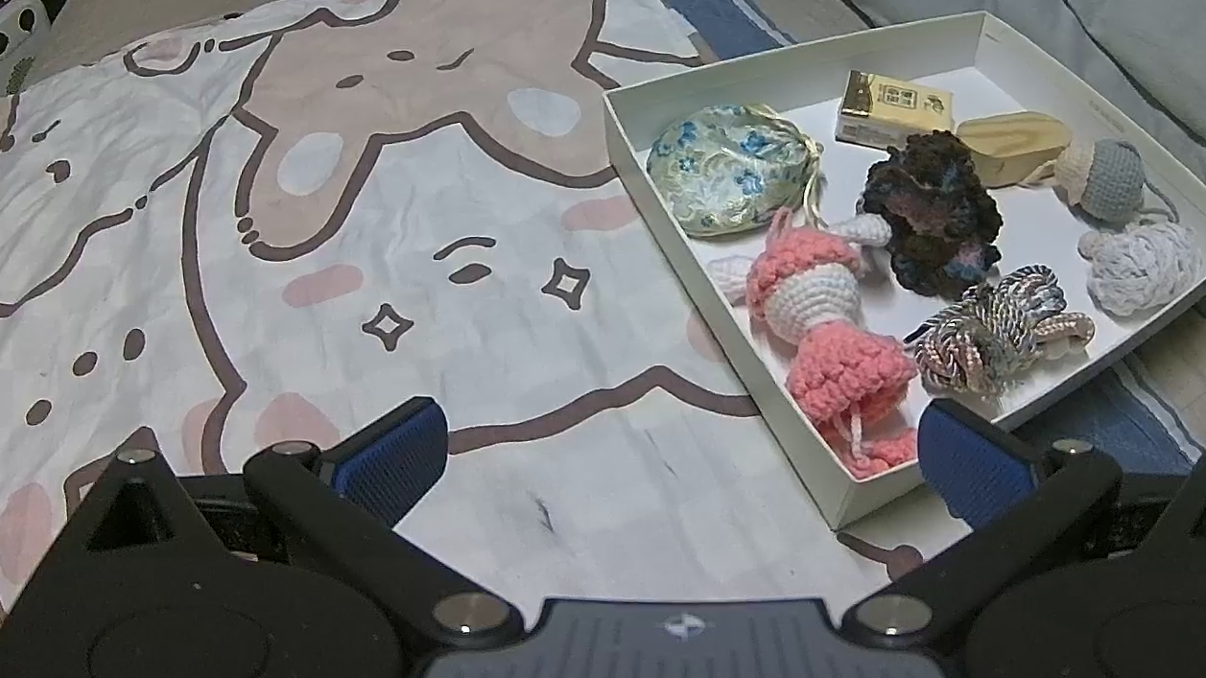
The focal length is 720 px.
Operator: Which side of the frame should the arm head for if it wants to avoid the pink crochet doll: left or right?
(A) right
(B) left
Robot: B
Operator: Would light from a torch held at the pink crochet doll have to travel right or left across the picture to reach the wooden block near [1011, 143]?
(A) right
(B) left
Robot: A
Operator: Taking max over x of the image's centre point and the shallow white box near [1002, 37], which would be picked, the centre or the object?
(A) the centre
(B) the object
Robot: B
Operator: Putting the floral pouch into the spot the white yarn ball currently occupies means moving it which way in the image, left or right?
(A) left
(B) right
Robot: B
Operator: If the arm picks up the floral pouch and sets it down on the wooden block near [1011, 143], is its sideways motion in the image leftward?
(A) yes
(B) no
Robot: B
